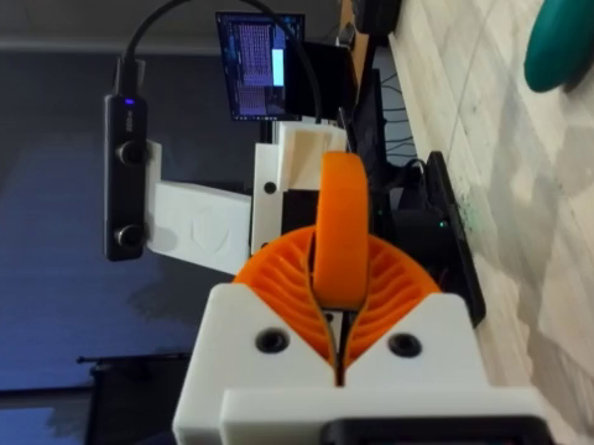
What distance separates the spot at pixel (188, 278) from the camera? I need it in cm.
219.4
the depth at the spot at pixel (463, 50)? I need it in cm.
43.2
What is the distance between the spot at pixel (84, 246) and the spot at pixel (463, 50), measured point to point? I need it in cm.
218.8
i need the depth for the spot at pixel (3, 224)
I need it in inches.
90.1
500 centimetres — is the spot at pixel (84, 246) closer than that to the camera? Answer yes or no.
yes
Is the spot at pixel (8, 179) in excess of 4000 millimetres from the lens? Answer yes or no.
no
